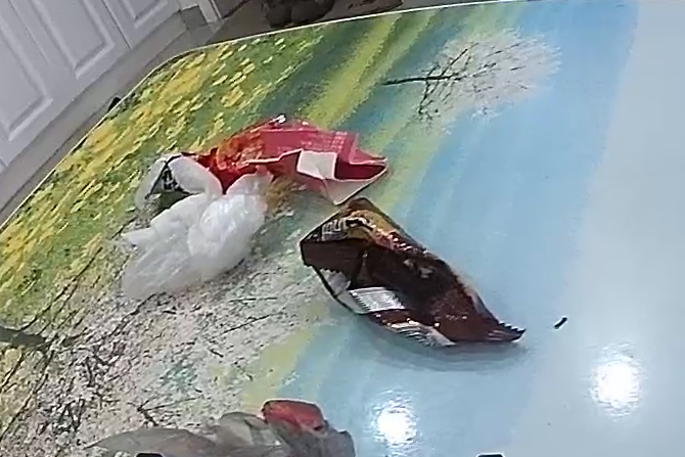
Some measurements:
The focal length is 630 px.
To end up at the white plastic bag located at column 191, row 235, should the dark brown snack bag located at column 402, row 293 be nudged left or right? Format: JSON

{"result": "left"}

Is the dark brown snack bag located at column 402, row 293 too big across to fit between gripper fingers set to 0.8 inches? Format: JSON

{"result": true}

